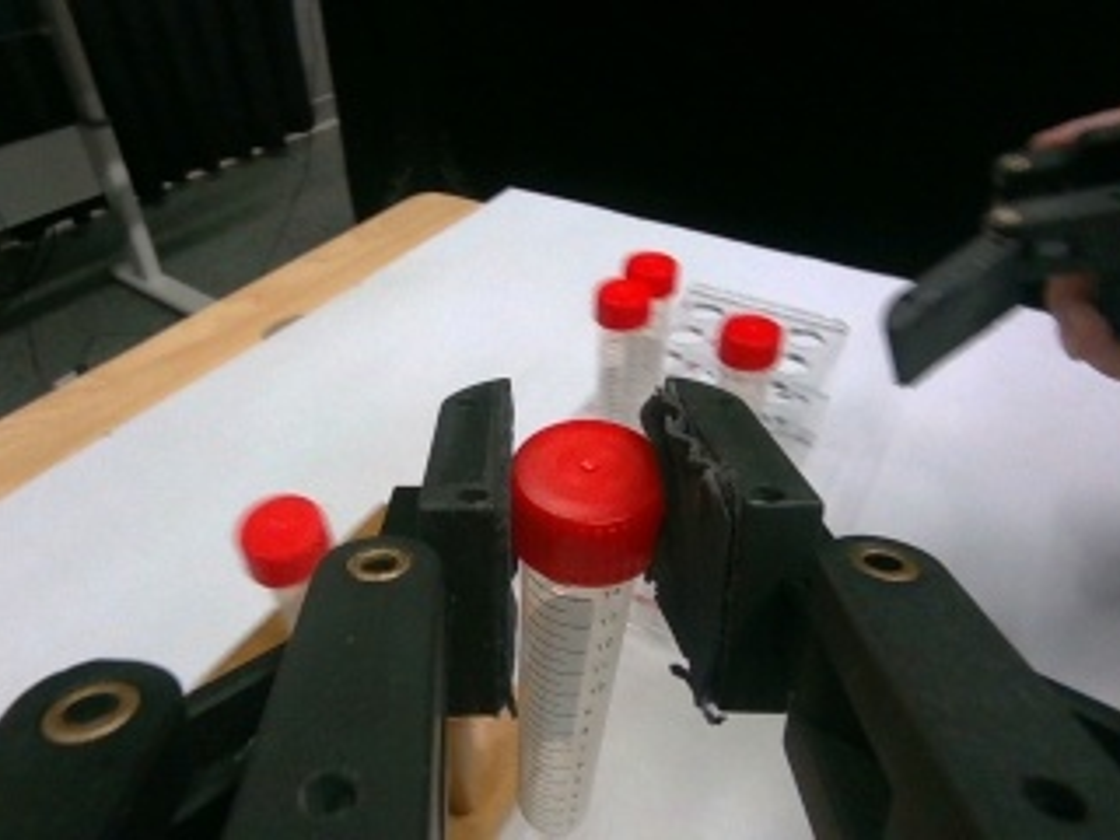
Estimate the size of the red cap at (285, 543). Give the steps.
True size ≈ 2.1 cm
Opposite edges: (271, 498), (298, 581)
Size in the image = √((298 − 271)² + (581 − 498)²) = 87 px
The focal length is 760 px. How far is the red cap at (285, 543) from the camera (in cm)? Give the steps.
Distance = focal length × true size / size in the image = 760 × 2.1 / 87 = 18.3 cm
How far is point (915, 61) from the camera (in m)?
0.804
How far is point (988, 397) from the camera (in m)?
0.424
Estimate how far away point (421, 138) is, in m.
1.477
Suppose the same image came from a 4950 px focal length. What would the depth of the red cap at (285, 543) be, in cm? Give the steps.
Distance = focal length × true size / size in the image = 4950 × 2.1 / 87 = 119.5 cm
